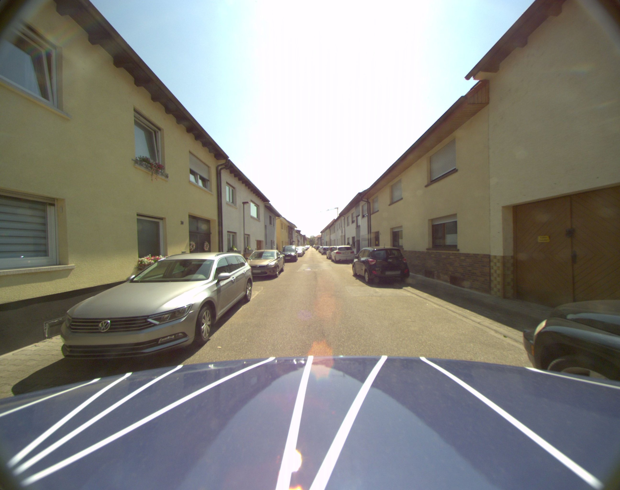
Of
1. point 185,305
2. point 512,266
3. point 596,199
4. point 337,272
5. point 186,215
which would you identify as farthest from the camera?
point 337,272

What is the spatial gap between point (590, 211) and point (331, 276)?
29.3 feet

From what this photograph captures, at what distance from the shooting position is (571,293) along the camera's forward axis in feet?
14.7

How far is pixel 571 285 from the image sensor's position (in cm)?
453

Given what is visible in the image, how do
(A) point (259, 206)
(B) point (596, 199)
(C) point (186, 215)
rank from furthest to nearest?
(A) point (259, 206) → (C) point (186, 215) → (B) point (596, 199)

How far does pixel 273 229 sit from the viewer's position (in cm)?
2675

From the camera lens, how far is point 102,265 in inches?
193

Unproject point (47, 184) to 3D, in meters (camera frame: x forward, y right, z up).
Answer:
(3.91, -4.74, 1.12)

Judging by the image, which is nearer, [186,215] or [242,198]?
[186,215]

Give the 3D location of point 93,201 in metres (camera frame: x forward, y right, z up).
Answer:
(4.72, -4.72, 1.00)

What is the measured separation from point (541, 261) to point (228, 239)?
13248 millimetres

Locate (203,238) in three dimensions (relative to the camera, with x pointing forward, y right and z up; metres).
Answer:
(10.27, -5.08, 0.42)

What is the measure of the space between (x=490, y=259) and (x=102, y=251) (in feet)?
32.3

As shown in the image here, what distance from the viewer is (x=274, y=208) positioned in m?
24.8

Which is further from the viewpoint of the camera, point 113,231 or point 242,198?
point 242,198

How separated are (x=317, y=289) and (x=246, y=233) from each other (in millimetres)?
9269

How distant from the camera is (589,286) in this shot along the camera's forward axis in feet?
13.8

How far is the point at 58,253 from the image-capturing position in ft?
13.5

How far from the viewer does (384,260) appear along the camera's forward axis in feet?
29.6

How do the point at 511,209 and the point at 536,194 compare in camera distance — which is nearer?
the point at 536,194

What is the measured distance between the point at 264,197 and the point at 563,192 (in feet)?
57.7

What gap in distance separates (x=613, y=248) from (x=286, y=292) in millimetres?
7721

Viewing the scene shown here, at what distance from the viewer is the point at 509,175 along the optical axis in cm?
552
